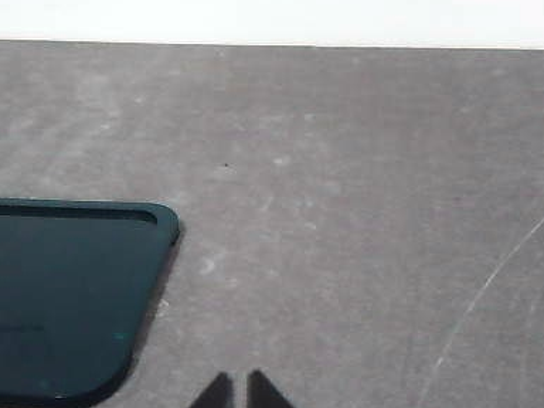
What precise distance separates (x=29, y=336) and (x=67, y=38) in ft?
1.70

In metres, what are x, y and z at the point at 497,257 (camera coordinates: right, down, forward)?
(0.126, 0.030, 0.366)

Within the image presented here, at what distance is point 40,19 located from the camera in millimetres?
725

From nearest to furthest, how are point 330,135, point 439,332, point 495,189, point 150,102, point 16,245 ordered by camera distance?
point 439,332, point 16,245, point 495,189, point 330,135, point 150,102

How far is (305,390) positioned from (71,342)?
112 millimetres

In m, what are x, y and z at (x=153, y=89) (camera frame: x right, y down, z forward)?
(-0.111, -0.107, 0.599)

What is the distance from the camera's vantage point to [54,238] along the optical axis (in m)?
0.37

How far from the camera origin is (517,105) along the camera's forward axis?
56.4 cm

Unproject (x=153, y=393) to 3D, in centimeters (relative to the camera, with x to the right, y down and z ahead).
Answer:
(-5.2, 8.3, 27.3)

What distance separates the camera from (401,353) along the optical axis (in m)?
0.30

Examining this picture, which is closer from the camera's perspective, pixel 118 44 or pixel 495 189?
pixel 495 189

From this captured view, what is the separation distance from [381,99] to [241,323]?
324mm

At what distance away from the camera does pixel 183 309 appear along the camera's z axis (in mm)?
322

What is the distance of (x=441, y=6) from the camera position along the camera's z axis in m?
0.68

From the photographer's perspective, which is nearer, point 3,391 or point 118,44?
point 3,391

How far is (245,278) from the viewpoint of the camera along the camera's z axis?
1.133 ft

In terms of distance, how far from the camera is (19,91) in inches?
23.43

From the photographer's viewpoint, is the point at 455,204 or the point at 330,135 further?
the point at 330,135

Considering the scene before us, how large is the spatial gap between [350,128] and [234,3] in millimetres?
255

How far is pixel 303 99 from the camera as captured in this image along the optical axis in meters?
0.58

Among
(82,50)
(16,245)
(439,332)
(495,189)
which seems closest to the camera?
(439,332)

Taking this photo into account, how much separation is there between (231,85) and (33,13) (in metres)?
0.28

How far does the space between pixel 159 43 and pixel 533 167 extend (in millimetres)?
436
